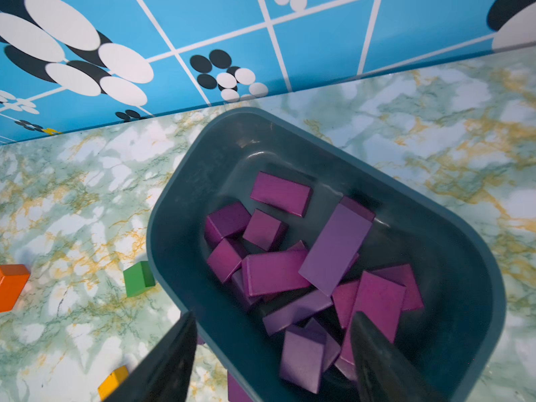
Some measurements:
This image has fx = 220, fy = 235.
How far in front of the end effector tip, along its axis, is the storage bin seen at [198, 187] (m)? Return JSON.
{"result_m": 0.151}
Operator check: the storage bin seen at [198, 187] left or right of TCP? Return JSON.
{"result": "left"}
